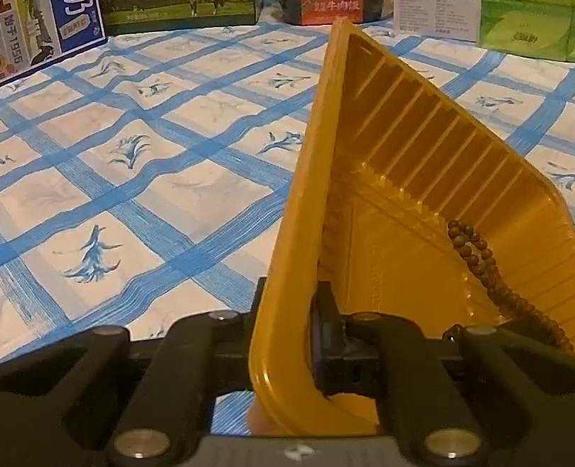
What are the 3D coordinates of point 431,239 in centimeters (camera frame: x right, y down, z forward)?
(9.2, 0.5, 33.2)

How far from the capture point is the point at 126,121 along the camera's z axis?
55.8cm

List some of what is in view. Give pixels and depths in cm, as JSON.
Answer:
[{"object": "back stand milk cartons", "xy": [13, 11], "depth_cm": 66.3}, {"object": "golden plastic tray", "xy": [426, 153], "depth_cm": 34.0}]

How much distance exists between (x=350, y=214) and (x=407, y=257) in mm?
43

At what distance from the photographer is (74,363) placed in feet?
0.26

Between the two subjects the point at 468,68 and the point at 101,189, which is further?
the point at 468,68

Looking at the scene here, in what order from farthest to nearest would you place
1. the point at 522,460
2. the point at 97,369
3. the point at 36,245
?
the point at 36,245, the point at 97,369, the point at 522,460

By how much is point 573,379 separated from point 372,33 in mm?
754

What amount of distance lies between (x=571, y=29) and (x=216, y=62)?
497 mm

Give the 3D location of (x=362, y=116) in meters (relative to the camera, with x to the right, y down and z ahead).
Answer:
(0.047, -0.073, 0.325)

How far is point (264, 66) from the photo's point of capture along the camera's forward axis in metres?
0.67

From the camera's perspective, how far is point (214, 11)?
812 mm

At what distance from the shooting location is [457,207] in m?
0.36

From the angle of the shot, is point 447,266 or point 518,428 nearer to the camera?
point 518,428

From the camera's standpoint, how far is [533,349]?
0.267 feet

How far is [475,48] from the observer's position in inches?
26.93

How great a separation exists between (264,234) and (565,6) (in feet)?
1.77

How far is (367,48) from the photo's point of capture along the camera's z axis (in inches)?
11.95
